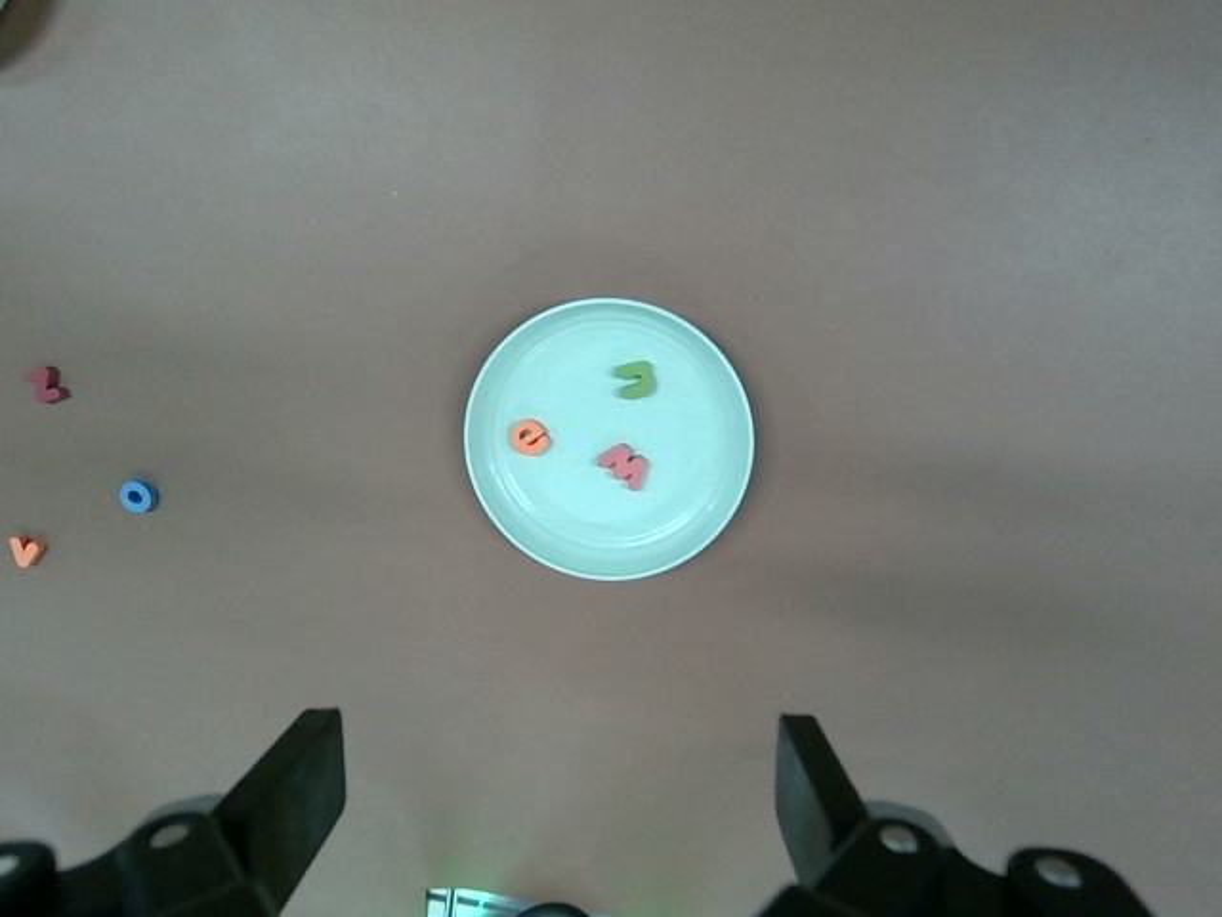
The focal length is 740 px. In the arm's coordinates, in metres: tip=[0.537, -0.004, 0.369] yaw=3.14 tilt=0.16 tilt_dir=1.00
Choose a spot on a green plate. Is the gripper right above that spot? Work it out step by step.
Green plate: pixel (571, 344)
Where the gripper would land: (639, 417)
Offset right in the picture: about -0.046 m
Offset up in the picture: about 0.051 m
Picture right, in the arm's axes = (cos(yaw), sin(yaw)) = (cos(3.14), sin(3.14)) = (-1.000, 0.002)
Picture up, in the arm's axes = (-sin(yaw), cos(yaw)) = (-0.002, -1.000)
Move = offset right * picture right + offset up * picture up = -0.046 * (-1.000, 0.002) + 0.051 * (-0.002, -1.000) = (0.046, -0.051) m
Goal = tip + move = (0.537, -0.004) + (0.046, -0.051) = (0.583, -0.055) m
Distance to move = sqrt(0.046^2 + (-0.051)^2) = 0.069 m
Lined up (within 0.02 m)? 0.069 >= 0.02, so no
